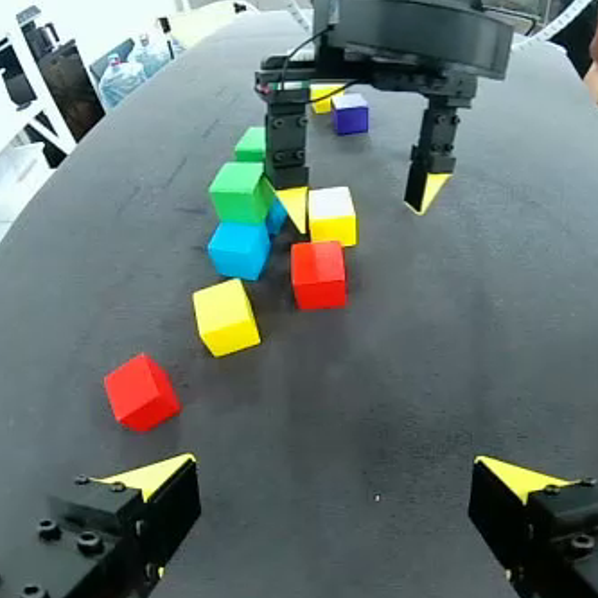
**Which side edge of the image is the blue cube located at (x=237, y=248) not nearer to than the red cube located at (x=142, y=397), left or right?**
Left

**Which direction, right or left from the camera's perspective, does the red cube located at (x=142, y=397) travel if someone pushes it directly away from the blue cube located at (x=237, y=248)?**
Left

